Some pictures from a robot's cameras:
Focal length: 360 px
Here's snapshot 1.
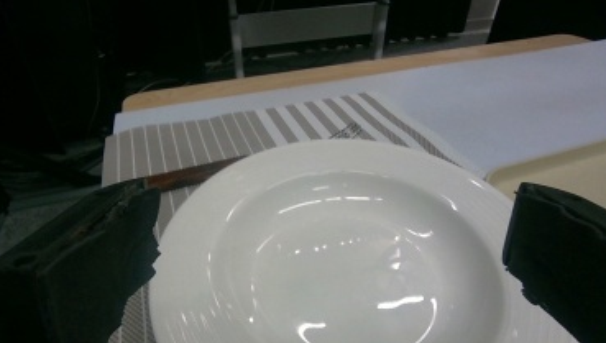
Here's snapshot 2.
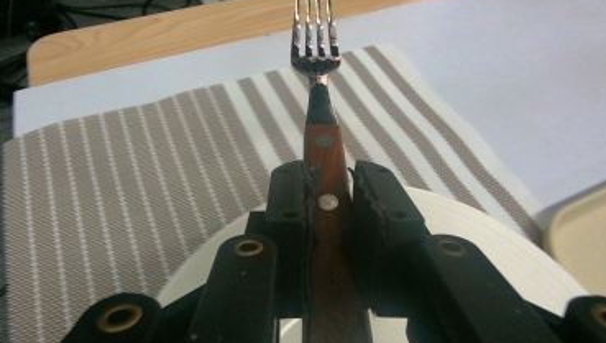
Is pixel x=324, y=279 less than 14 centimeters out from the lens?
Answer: Yes.
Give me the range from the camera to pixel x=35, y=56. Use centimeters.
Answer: 30.8
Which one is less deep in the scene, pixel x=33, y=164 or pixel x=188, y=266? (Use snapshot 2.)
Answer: pixel x=188, y=266
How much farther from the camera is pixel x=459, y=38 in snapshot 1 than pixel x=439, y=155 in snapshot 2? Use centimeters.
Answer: 215.3
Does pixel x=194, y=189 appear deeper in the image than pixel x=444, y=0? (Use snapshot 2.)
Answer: No.
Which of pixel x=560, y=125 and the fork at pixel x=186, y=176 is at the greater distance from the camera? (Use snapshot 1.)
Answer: pixel x=560, y=125
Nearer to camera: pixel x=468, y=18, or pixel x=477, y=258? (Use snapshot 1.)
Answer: pixel x=477, y=258
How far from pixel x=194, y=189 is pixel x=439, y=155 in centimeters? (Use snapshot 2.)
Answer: 16.4
